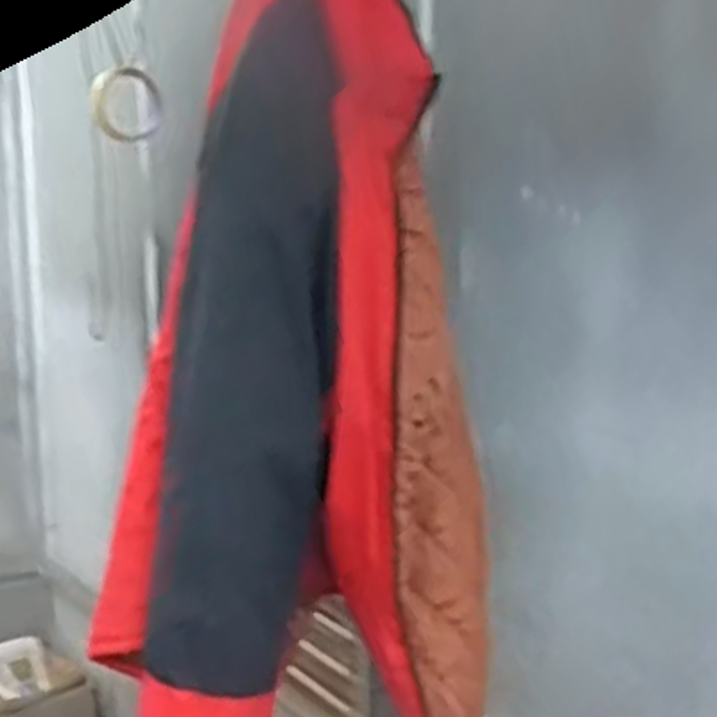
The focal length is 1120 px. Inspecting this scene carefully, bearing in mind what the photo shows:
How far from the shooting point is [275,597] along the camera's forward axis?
103.3 centimetres

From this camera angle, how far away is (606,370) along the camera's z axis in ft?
4.38

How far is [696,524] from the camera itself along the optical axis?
4.107 feet

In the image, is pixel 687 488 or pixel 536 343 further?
pixel 536 343

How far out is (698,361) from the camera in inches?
49.26

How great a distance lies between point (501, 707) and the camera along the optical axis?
153.9 centimetres

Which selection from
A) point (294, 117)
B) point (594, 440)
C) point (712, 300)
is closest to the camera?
point (294, 117)

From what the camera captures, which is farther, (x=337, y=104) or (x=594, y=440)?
(x=594, y=440)

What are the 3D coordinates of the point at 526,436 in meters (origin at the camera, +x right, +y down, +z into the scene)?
(0.219, 0.102, 1.467)

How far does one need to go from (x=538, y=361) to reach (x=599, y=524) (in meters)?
0.22

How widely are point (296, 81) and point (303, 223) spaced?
0.12 metres

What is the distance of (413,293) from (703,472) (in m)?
0.42

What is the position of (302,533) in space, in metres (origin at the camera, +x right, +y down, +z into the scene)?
(-0.053, 0.163, 1.035)

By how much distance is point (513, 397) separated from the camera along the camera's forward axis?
1479 mm

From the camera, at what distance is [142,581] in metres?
1.02

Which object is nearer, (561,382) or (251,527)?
(251,527)

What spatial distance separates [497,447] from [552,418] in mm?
121

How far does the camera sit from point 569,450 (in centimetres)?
140.8

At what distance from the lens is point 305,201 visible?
998 mm

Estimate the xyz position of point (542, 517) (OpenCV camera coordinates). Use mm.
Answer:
(241, 208, 1466)

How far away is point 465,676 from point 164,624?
12.16 inches

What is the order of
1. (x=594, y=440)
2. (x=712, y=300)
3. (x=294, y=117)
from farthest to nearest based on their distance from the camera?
(x=594, y=440)
(x=712, y=300)
(x=294, y=117)

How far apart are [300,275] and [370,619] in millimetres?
335
